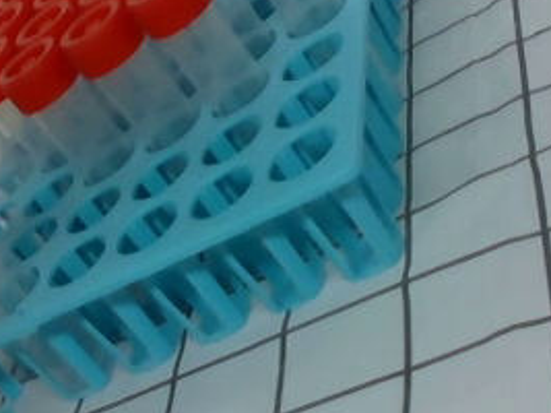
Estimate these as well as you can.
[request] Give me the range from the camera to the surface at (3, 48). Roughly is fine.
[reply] About 474 millimeters
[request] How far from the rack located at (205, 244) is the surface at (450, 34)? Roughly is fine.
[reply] About 155 millimeters
